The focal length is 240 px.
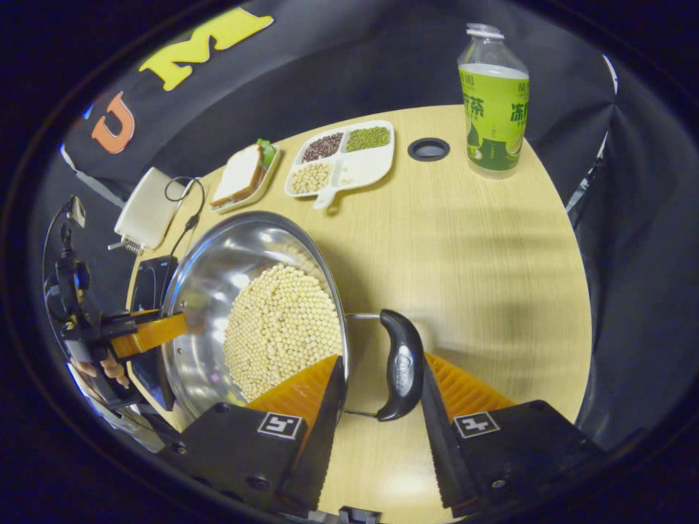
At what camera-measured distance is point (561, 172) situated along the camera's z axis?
445 millimetres

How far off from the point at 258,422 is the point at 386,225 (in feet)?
0.74

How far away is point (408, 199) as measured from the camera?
24.5 centimetres

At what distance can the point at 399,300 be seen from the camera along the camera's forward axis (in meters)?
0.21

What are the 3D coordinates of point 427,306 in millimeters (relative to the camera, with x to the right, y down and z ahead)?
(68, 44, 194)

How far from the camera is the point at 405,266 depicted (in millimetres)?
218

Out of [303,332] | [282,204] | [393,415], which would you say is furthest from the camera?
[282,204]

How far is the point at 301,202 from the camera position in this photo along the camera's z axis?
1.035ft

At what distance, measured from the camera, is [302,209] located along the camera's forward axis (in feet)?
1.01

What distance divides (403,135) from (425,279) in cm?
24.5

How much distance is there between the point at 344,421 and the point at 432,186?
297mm

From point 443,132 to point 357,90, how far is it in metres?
0.29

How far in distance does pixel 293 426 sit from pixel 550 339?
0.20 meters

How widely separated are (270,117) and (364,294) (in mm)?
555

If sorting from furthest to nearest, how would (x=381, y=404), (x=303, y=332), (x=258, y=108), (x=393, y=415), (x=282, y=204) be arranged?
(x=258, y=108) → (x=282, y=204) → (x=303, y=332) → (x=381, y=404) → (x=393, y=415)

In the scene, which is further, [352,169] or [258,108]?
[258,108]

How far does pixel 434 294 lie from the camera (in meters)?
0.20

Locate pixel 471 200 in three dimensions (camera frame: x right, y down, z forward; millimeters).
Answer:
(124, -74, 213)

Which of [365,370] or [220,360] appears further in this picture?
[220,360]

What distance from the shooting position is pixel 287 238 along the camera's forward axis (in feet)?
0.71

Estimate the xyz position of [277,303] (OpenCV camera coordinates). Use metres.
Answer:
(-0.078, 0.050, 0.243)

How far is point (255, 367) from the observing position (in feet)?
0.74

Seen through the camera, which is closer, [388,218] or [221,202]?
[388,218]
